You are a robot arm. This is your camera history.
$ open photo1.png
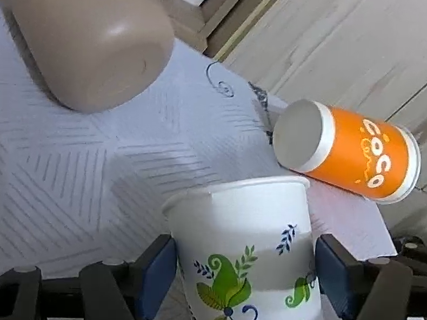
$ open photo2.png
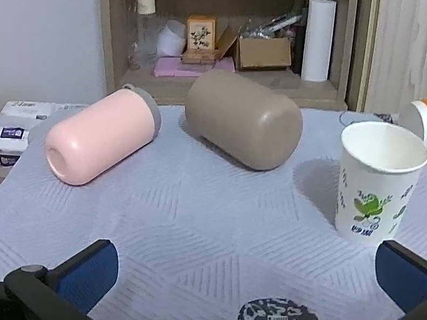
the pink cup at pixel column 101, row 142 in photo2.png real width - 59 mm
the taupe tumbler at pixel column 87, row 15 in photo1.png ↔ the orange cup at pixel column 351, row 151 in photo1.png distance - 226 mm
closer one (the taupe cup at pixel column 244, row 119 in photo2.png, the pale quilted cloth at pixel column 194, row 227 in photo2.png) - The pale quilted cloth
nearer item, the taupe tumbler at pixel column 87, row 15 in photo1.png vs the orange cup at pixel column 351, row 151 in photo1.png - The taupe tumbler
